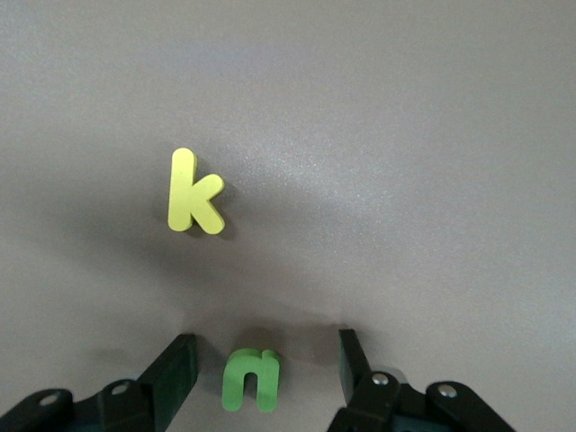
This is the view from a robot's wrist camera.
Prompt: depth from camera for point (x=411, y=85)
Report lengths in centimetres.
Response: 15.2 cm.

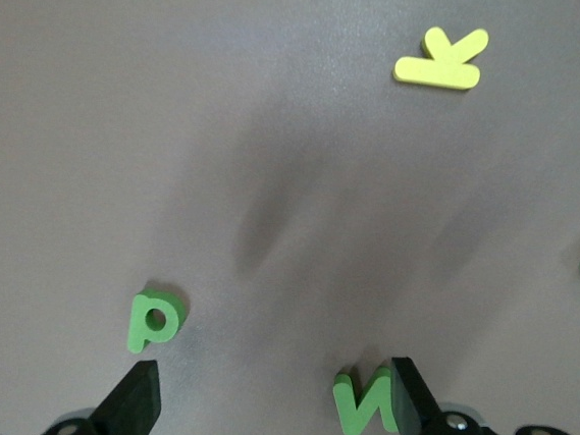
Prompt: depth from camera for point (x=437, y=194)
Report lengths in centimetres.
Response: 17.2 cm.

